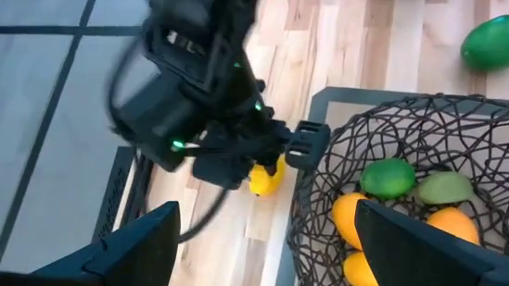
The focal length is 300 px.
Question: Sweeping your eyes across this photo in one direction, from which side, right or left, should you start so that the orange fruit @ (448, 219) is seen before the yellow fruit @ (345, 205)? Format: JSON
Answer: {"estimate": "right"}

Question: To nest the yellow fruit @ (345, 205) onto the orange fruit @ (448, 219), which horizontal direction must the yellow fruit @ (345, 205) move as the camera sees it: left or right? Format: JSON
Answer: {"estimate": "right"}

